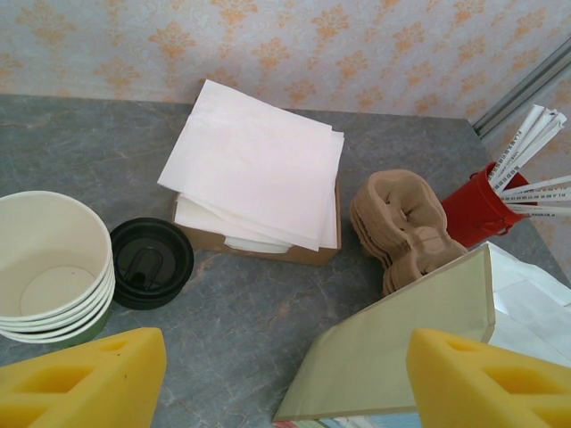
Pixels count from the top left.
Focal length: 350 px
Prompt: How far off is the surface at 537,134 from whoever took this picture? Measure in cm.
Response: Around 51 cm.

Prompt: From where the camera sits, does the surface at 518,119 lie nearer than the surface at 29,223? True or false?
Response: False.

Prompt: Could you figure out which of the surface at 63,345 and the surface at 346,245 is farther away?
Response: The surface at 346,245.

Prompt: What's the distance from my viewpoint to the surface at 118,135? Measure in cm.
Response: Around 48 cm.

